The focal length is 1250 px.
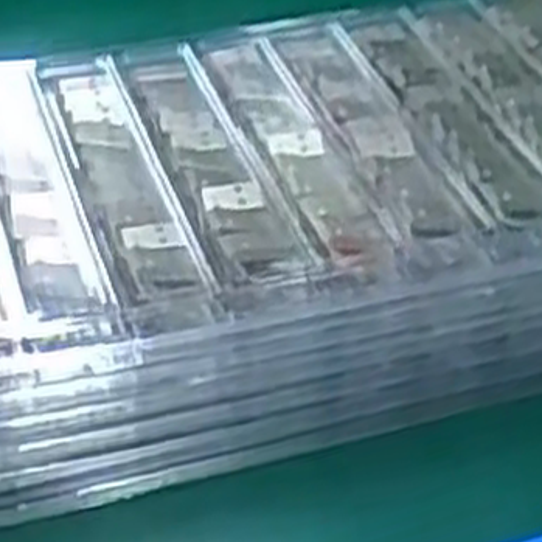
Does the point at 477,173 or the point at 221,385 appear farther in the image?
the point at 477,173

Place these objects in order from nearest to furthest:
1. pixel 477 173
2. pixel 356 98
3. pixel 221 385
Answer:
pixel 221 385 → pixel 477 173 → pixel 356 98

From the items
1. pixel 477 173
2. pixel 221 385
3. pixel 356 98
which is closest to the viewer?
pixel 221 385

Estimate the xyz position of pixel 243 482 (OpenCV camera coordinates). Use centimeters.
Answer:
(-0.8, 6.3, 36.9)

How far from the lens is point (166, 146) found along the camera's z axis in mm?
416

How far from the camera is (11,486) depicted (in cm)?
34.8

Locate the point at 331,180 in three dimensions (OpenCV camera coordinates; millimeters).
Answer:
(19, -27, 389)

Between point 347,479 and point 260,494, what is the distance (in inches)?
1.08

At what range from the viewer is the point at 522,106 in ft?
1.389

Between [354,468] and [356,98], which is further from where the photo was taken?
[356,98]

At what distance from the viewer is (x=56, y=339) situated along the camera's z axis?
33.3 cm

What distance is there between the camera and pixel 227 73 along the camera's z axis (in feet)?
1.472

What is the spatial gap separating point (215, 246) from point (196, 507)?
0.253ft

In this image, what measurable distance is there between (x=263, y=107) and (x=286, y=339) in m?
0.106

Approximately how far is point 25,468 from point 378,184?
0.135m

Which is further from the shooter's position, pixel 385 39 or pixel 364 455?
pixel 385 39

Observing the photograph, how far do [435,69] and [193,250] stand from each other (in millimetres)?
129

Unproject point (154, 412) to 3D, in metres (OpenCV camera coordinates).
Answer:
(-0.033, 0.040, 0.349)

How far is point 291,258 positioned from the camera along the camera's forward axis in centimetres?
36.4

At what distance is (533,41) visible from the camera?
1.524ft

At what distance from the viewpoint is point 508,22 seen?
0.475 meters

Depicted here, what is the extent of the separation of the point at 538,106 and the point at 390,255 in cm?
9.8

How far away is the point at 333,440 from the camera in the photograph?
37.2 centimetres
